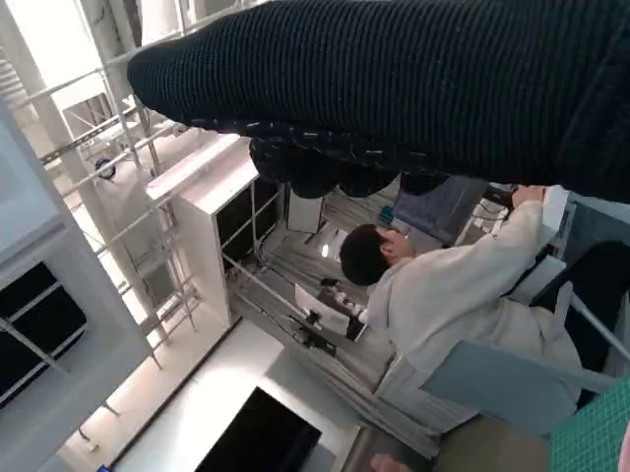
Depth reading at the surface at 282,73?

Approximately 7.2 centimetres.

Roughly how far is the surface at 384,80 from the surface at 282,73 in the actual scene?

Approximately 1.9 centimetres.

Any idea how far the surface at 480,145 is from the surface at 391,43?

Approximately 2.2 centimetres.

How much is the distance from the surface at 535,55 to the surface at 389,83?

Approximately 2.1 centimetres.

The surface at 535,55 further away than the surface at 369,260?

Nope.

